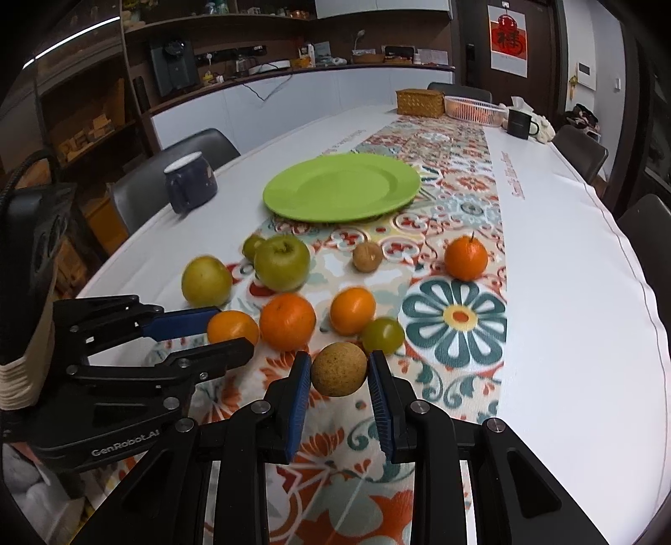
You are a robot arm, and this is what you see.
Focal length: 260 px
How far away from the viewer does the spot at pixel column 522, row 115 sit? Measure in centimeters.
54.6 centimeters

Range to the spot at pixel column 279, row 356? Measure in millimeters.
187 millimeters

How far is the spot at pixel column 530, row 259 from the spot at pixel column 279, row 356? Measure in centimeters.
27.2 centimeters

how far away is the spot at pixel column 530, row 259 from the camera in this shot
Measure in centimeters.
22.8 centimeters

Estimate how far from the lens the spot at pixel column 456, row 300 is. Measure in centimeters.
20.4 centimeters

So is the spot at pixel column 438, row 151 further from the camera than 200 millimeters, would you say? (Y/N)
Y

